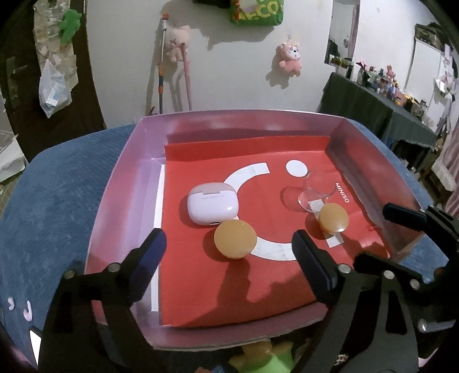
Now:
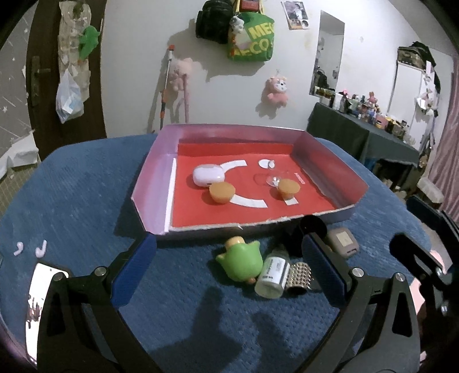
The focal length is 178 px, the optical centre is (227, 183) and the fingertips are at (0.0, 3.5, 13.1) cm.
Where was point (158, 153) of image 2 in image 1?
[136, 160]
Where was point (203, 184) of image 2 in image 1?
[205, 223]
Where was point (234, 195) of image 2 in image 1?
[254, 242]
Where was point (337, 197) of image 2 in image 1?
[386, 224]
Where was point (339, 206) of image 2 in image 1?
[392, 243]
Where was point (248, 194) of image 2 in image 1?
[275, 233]
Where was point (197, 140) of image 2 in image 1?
[195, 136]
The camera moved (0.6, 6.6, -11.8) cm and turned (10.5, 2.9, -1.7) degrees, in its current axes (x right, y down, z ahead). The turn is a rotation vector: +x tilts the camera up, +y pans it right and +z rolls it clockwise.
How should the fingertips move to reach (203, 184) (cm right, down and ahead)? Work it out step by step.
Same point in image 1: (205, 223)
Lens distortion: small
Without the rotation = (205, 223) rotated by (-10.5, -2.9, 1.7) degrees = (192, 259)
Shift in y = 259 − 184 = 75 px
Pixels from centre = 259 − 183 = 76 px
Depth = (focal length × move down − pixels from centre × move ahead) ÷ shift = (178 × 6.6 − 76 × (-11.8)) ÷ 75 = (1174.8 − (-896.8)) ÷ 75 = 2071.6 ÷ 75 = 27.6 cm
Right of the camera = (x − centre x) × depth ÷ focal length = (203 − 227) × 27.6 ÷ 178 = -3.7 cm
Down from the camera = (y − centre y) × depth ÷ focal length = (184 − 183) × 27.6 ÷ 178 = 0.2 cm
Offset = (right, down, depth) − fingertips = (-3.7, 0.2, 27.6) − (0.0, 3.5, 13.1) = (-3.7, -3.3, 14.5) cm
Would closing now pinch that exact spot? no
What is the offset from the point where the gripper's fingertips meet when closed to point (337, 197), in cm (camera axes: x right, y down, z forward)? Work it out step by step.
Same point in image 1: (386, 224)
Lens distortion: too large to triangulate
Depth by eye ≈ 27.9 cm
Right of the camera ≈ 20.1 cm
Down from the camera ≈ 2.7 cm
Offset = (right, down, depth) − fingertips = (20.1, 2.7, 27.9) − (0.0, 3.5, 13.1) = (20.1, -0.8, 14.8) cm
Would closing now pinch that exact spot? no
